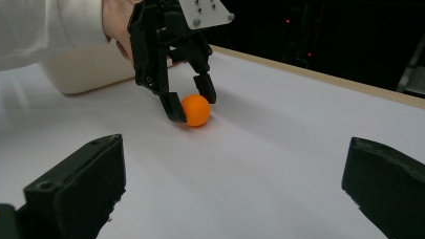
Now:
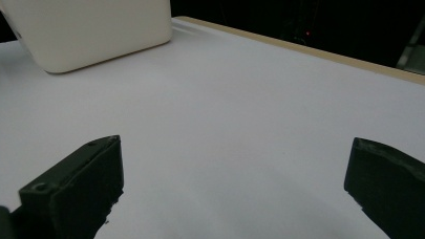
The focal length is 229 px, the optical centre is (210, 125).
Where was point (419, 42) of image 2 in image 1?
[418, 63]
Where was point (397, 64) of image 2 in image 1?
[398, 84]
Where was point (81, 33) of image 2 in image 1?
[95, 58]
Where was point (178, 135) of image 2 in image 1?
[184, 153]
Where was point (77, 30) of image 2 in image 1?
[91, 56]
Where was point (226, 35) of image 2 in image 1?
[229, 58]
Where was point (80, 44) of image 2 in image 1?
[94, 68]
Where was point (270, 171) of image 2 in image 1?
[270, 188]
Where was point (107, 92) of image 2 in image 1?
[117, 113]
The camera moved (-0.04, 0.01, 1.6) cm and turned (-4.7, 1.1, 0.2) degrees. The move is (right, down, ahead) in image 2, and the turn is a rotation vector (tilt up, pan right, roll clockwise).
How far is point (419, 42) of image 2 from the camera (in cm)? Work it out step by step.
In image 1: (418, 63)
Lens distortion: small
Corrected for the turn = (418, 63) rotated by (4.7, -1.1, -0.2) degrees = (415, 43)
Shift in x = 415 - 419 = -4 px, too small to triangulate
Depth by eye ≈ 130.3 cm
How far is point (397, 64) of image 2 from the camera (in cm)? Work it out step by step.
In image 1: (398, 84)
Lens distortion: small
Corrected for the turn = (398, 84) rotated by (4.7, -1.1, -0.2) degrees = (394, 64)
Shift in x = 394 - 397 = -3 px, too small to triangulate
Depth by eye ≈ 137.0 cm
